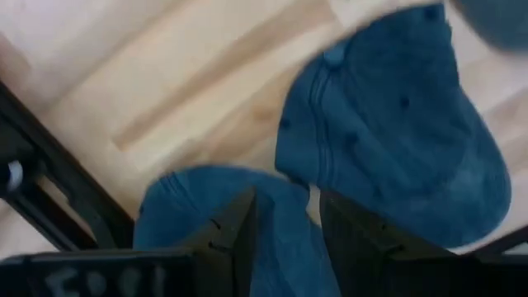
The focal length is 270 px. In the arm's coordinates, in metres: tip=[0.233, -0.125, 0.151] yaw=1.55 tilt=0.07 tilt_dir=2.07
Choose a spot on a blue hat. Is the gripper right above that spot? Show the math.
Blue hat: at (385, 140)
Where the gripper would land: (267, 121)
Error right in the image ≈ 0.090 m
Error up in the image ≈ -0.006 m
Image right, in the arm's axes = (cos(yaw), sin(yaw)) = (cos(1.55), sin(1.55)) = (0.021, 1.000)
Image up, in the arm's axes = (-sin(yaw), cos(yaw)) = (-1.000, 0.021)
Move = error right × image right + error up × image up = 0.090 × (0.021, 1.000) + (-0.006) × (-1.000, 0.021) = (0.008, 0.090) m
Target = tip + move = (0.233, -0.125) + (0.008, 0.090) = (0.241, -0.035) m
Distance to move = √(0.008² + 0.090²) = 0.090 m
Lined up (within 0.02 m)? 0.090 ≥ 0.02, so no
